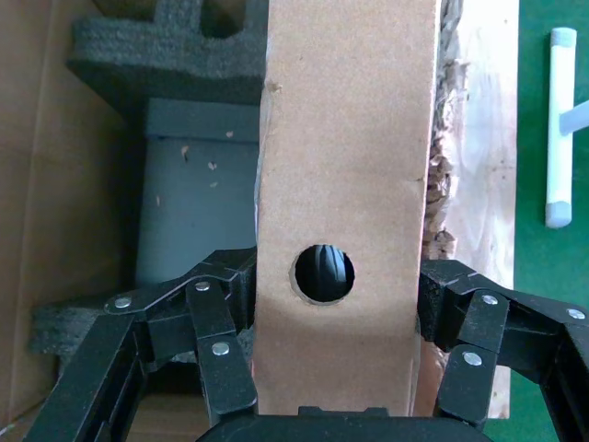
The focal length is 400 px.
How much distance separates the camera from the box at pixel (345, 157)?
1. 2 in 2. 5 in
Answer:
2.
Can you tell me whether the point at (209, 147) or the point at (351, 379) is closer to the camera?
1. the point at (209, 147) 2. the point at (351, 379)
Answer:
2.
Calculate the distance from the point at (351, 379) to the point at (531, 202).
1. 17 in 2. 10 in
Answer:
1.
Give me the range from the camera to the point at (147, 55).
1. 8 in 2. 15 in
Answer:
2.
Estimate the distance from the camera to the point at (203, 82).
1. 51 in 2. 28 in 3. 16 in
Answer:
3.
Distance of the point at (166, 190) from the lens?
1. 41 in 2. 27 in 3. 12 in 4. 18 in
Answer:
4.
